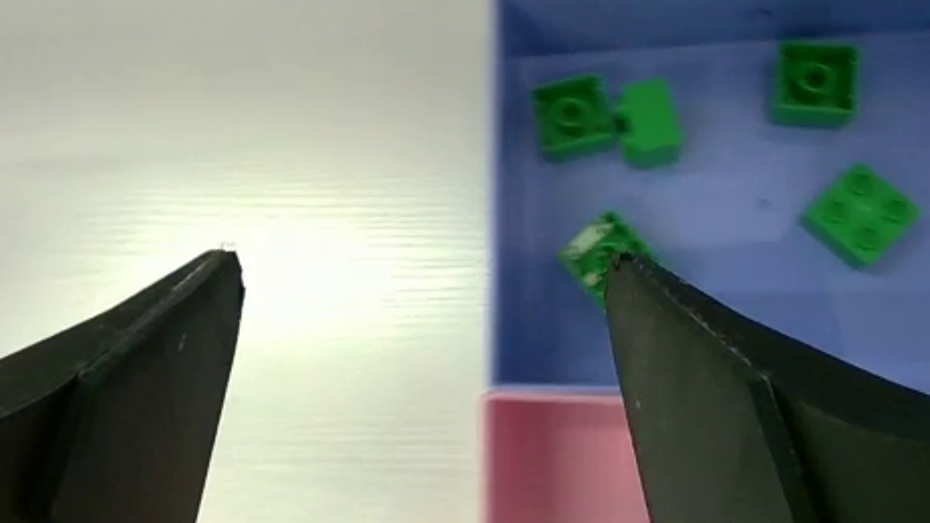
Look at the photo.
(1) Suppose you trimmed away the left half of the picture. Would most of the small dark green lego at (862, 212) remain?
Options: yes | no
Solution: yes
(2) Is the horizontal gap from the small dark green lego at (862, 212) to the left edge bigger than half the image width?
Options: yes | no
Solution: yes
